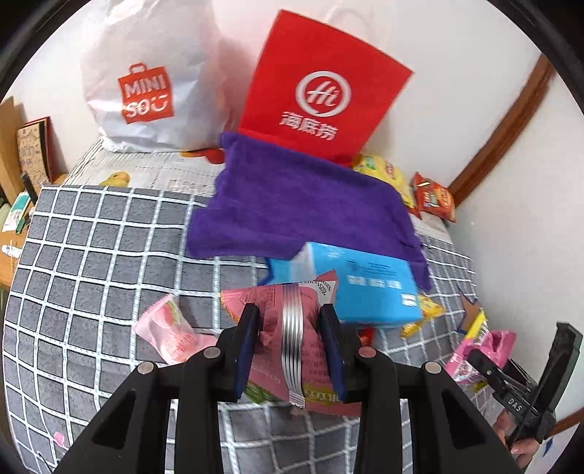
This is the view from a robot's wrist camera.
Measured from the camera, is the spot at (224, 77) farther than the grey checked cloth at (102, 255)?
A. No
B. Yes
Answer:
B
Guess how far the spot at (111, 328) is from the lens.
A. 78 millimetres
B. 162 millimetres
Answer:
B
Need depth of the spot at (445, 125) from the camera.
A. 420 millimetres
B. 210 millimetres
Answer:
A
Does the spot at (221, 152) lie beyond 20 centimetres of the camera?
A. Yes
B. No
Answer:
A
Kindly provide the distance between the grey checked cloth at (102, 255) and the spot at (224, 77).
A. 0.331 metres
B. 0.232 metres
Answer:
A
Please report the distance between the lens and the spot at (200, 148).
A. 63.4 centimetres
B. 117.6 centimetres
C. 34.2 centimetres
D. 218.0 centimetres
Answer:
C
